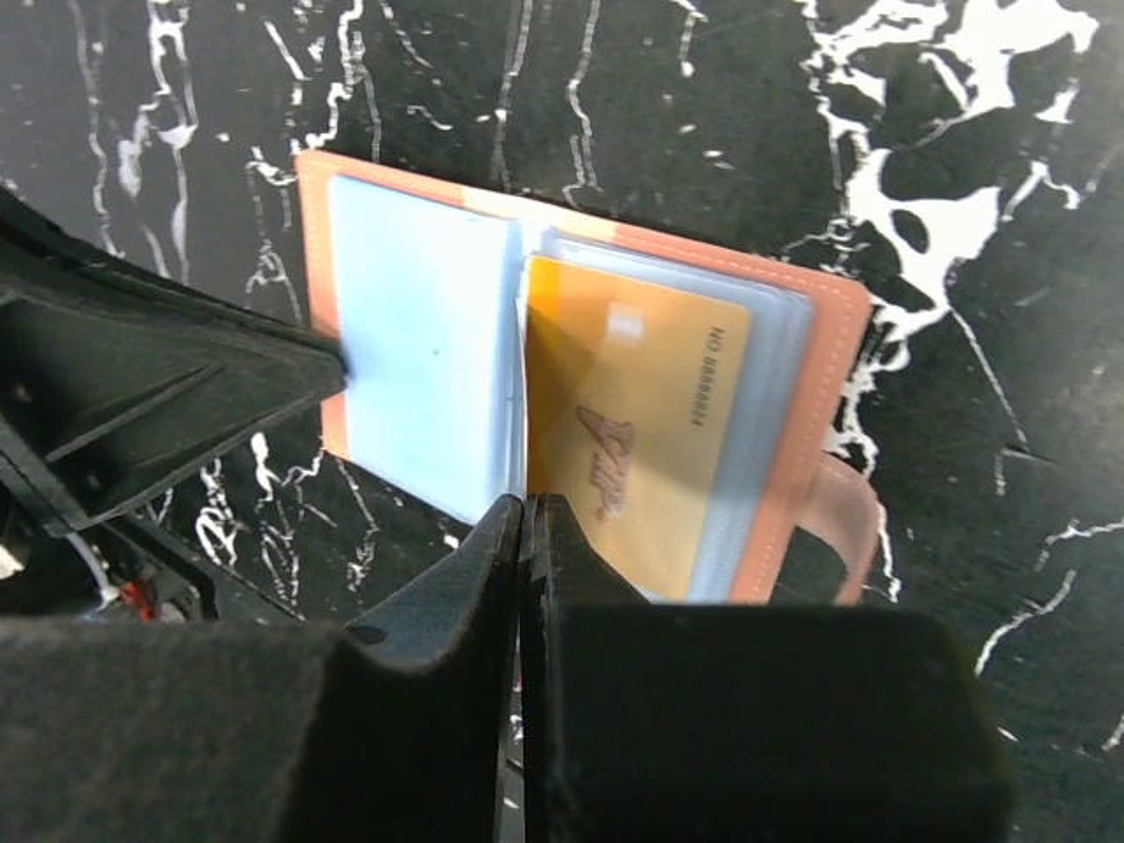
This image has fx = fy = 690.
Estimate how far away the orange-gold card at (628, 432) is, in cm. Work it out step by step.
Physical span ≈ 5.0 cm
Opposite edges: (528, 409), (718, 454)
Span in pixels = √((718 − 528)² + (454 − 409)²) = 195 px
Distance from the camera = focal length × physical span ÷ span in pixels = 690 × 5.0 ÷ 195 = 17.7 cm
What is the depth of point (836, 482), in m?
0.16
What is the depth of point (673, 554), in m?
0.18
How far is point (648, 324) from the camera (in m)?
0.16
